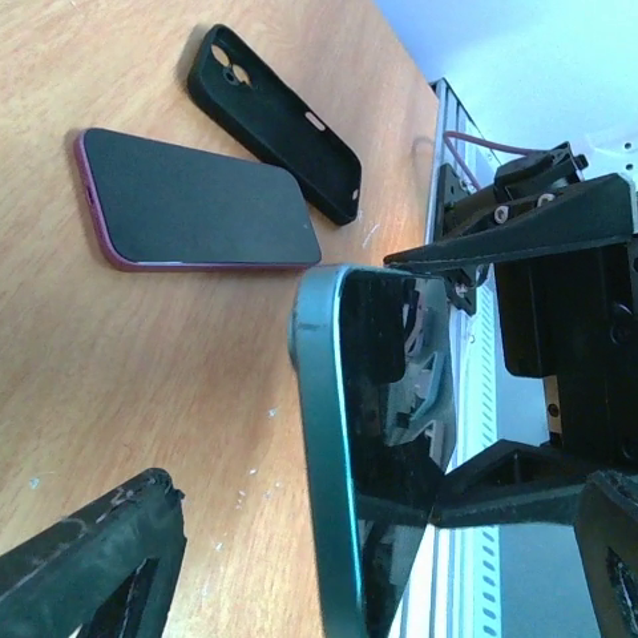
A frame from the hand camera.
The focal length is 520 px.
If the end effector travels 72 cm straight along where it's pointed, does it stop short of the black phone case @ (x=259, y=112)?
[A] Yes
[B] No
B
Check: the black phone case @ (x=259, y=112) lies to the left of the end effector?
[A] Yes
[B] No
A
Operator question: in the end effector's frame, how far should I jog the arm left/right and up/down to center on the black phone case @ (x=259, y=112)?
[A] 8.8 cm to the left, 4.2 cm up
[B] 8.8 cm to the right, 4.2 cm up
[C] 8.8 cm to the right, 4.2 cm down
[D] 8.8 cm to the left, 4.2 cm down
A
